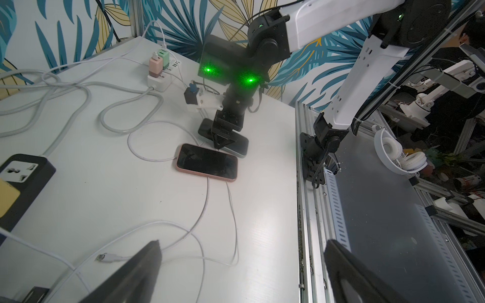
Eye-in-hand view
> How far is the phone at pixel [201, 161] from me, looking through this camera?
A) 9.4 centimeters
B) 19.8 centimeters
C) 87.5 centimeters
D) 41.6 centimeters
D
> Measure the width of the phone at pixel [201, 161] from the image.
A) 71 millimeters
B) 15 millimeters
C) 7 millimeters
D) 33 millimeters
A
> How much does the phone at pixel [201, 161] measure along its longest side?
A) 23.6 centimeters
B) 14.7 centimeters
B
